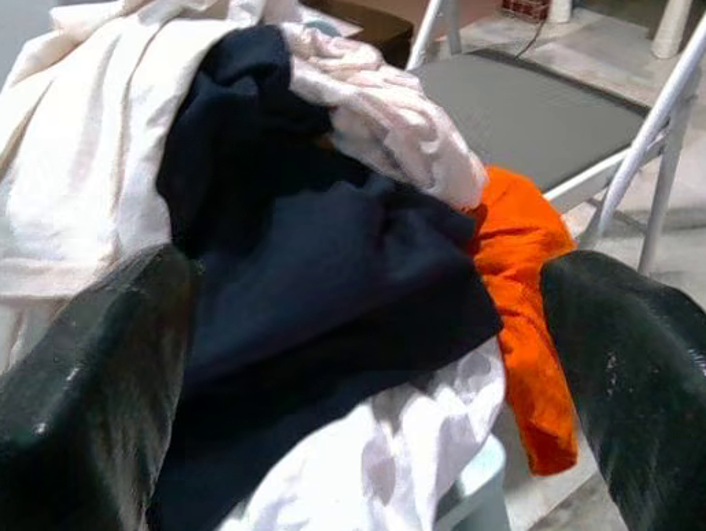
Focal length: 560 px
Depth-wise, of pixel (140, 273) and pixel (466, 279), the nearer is pixel (140, 273).
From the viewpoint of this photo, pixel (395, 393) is 25 centimetres away.
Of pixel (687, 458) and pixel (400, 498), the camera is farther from pixel (400, 498).
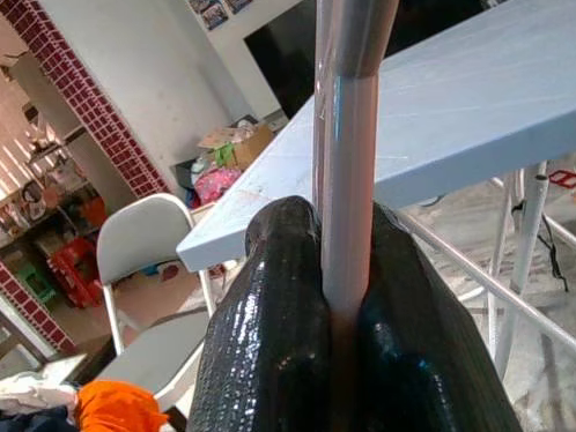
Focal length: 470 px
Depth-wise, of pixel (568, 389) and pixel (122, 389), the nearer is pixel (122, 389).
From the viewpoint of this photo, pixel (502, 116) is 47 centimetres away.
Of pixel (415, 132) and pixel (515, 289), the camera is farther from pixel (515, 289).
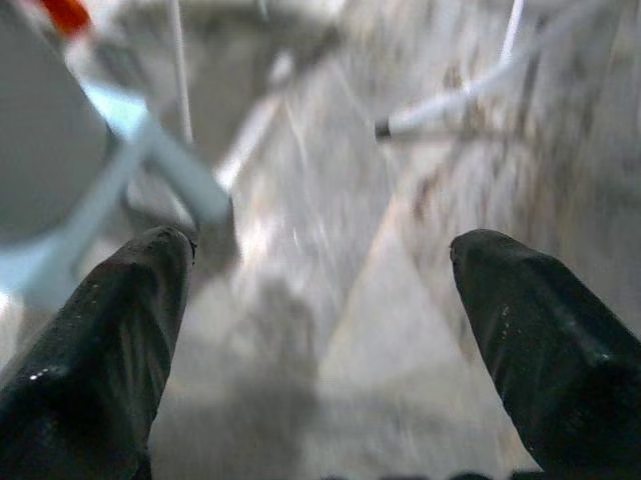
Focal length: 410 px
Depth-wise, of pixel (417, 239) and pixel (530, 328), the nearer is pixel (530, 328).
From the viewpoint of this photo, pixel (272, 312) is 71 centimetres away.
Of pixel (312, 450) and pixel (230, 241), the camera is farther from pixel (230, 241).
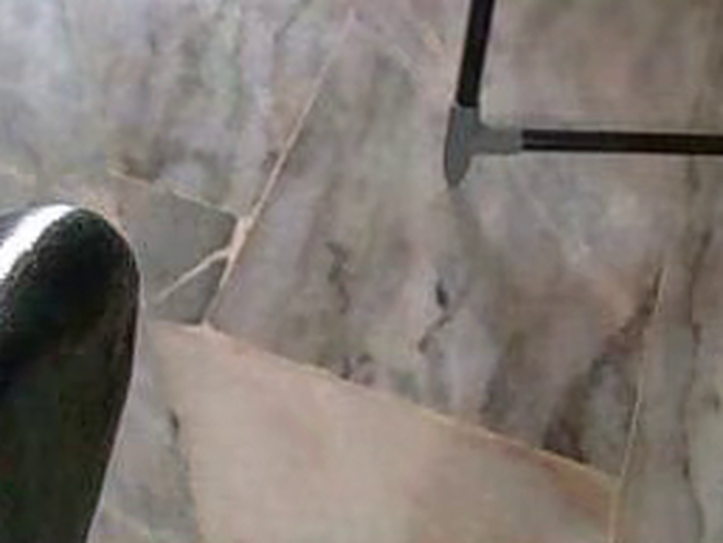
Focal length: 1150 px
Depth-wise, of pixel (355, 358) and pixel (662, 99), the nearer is pixel (355, 358).
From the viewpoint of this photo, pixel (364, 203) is 87 centimetres away.
